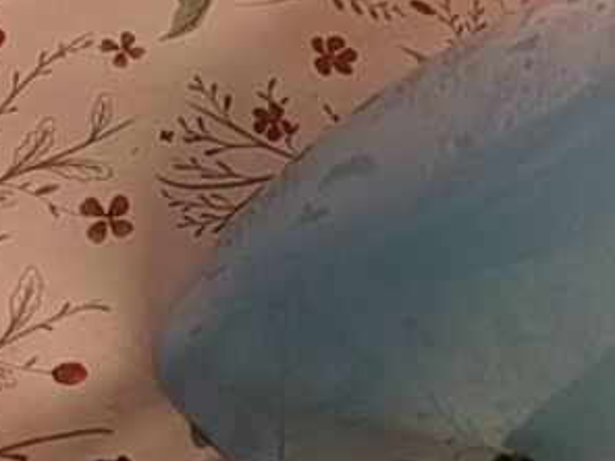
What depth would a depth sensor at the camera report for the point at (366, 324)?
A: 2.4 inches B: 4.4 inches

B

Figure out whether the point at (61, 148) or the point at (368, 229) is nearer the camera.
A: the point at (368, 229) B: the point at (61, 148)

A

Quick one: the point at (586, 227) nearer the lens than the point at (109, 25)?
A: Yes B: No

A

Check which of the point at (181, 277) and the point at (352, 90) is farther from the camera.
A: the point at (181, 277) B: the point at (352, 90)

B

distance the point at (368, 229) and the point at (181, 277)
A: 3.4 inches B: 1.7 inches C: 6.7 inches D: 0.9 inches

A

Please determine how far apart the point at (586, 227) and the point at (352, 90) are.
A: 3.2 inches B: 5.9 inches C: 10.8 inches

B

